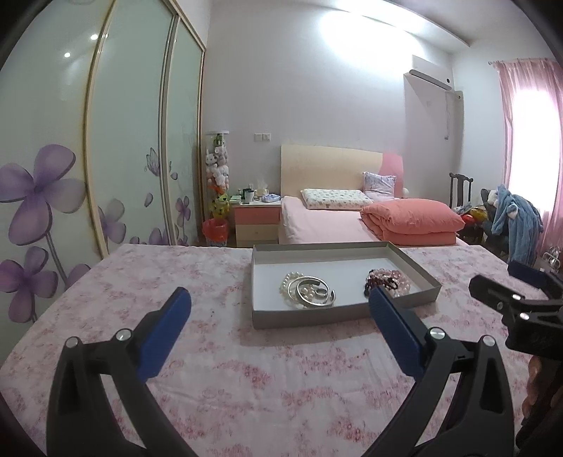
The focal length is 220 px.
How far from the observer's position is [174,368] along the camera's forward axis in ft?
0.633

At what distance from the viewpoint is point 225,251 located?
0.495m

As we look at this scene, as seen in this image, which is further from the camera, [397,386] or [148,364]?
[397,386]

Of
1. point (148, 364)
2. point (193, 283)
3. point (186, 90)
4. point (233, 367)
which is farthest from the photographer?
point (186, 90)

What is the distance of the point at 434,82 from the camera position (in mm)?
1828

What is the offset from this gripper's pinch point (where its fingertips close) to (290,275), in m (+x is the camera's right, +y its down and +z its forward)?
(0.018, 0.049, 0.263)

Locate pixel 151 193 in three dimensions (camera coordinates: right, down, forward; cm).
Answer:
(-86.8, -24.3, 124.8)

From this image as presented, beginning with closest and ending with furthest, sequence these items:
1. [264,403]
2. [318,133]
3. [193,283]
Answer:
[264,403] < [193,283] < [318,133]

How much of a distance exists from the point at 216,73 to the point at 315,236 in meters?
2.052

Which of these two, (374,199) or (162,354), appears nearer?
(162,354)

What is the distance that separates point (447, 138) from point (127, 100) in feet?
11.739

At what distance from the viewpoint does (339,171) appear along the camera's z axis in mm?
2247

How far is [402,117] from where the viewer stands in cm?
211.8

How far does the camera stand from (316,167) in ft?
7.311

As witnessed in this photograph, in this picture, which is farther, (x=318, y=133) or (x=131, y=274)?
(x=318, y=133)

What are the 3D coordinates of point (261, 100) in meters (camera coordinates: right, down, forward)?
(-0.202, -1.387, 2.014)

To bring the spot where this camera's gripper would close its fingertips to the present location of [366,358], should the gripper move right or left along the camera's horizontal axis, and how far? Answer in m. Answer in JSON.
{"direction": "right", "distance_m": 0.107}

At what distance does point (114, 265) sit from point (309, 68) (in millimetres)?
2514

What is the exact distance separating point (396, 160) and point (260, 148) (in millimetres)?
1604

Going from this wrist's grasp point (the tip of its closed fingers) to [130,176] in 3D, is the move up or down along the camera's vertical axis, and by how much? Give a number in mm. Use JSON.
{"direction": "up", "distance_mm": 335}

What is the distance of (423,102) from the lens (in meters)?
2.043

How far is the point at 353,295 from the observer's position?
345 mm

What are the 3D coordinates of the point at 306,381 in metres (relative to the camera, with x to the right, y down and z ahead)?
(0.028, 0.168, 0.194)

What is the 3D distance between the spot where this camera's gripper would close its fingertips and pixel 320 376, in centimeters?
15.5

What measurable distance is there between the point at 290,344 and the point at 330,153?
7.328 feet

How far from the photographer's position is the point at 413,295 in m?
0.285
